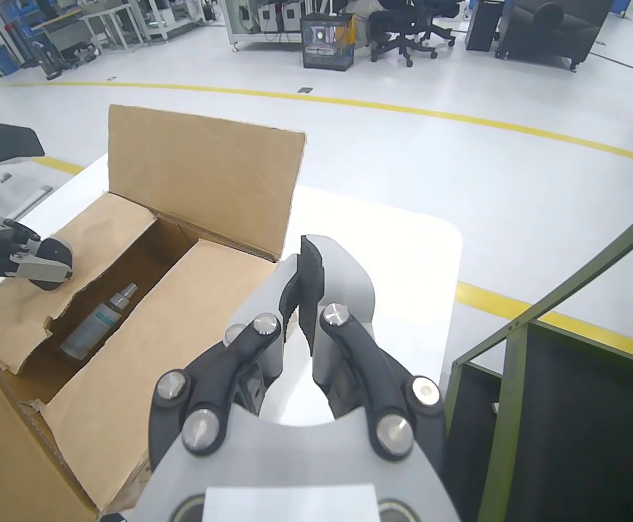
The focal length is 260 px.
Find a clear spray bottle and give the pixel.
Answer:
(98, 321)

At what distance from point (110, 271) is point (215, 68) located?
11.026 ft

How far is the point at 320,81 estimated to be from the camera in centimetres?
235.4

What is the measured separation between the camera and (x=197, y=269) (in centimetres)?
27.4

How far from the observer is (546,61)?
2.422 meters

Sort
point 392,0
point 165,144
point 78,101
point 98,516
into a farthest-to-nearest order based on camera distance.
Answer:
point 78,101
point 392,0
point 165,144
point 98,516

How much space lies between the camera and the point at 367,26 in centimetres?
241.2

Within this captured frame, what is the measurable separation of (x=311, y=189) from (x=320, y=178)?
1.047 m

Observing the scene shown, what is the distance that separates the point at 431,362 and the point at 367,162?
1.475 meters

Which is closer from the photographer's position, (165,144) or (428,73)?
(165,144)

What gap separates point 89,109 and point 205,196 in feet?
11.558

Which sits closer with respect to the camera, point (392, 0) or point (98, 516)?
point (98, 516)

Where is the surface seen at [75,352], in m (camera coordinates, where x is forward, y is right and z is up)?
(0.348, -0.359, -0.138)

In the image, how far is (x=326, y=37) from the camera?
2362 millimetres

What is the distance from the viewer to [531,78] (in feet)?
7.239

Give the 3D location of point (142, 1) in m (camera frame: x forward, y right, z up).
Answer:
(3.369, -2.612, 3.927)

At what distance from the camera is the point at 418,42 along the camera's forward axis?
8.888 feet

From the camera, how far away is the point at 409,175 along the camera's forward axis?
151.6 cm
